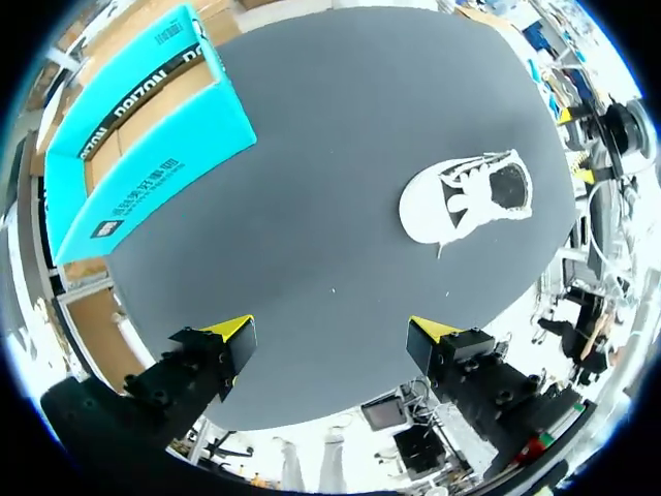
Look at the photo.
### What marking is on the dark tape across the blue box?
The dark tape has white lettering printed on it.

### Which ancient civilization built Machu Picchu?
The Inca civilization built Machu Picchu in the 15th century.

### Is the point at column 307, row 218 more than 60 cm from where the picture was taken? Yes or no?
no

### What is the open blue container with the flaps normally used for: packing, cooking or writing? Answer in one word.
Packing

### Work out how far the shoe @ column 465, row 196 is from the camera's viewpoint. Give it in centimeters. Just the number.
21.8

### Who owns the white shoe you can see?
I can't tell who owns the shoe from the photo.

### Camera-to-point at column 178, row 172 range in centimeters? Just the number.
20.1

